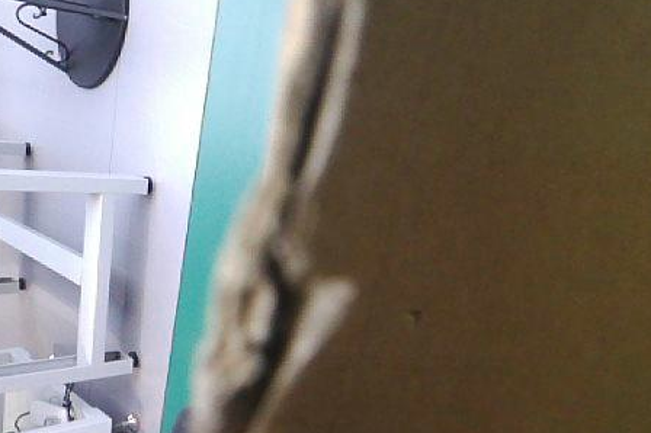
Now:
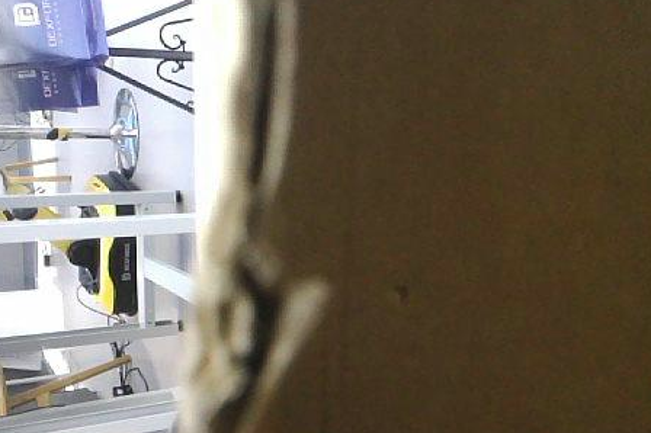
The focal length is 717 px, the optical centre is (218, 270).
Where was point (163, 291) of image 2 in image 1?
[4, 246]
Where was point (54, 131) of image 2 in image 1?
out of view
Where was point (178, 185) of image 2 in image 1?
[26, 136]
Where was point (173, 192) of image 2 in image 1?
[23, 144]
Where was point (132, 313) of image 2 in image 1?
out of view
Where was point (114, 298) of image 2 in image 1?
out of view
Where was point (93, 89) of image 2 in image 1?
out of view
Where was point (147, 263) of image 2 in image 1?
out of view
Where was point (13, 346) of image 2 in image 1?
out of view
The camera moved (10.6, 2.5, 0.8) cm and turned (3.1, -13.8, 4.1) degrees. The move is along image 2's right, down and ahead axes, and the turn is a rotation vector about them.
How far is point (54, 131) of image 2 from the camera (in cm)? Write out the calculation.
In image 1: out of view, so can't triangulate
Estimated depth ≈ 501.3 cm
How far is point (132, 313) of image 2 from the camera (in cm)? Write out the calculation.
In image 1: out of view, so can't triangulate
Estimated depth ≈ 383.0 cm
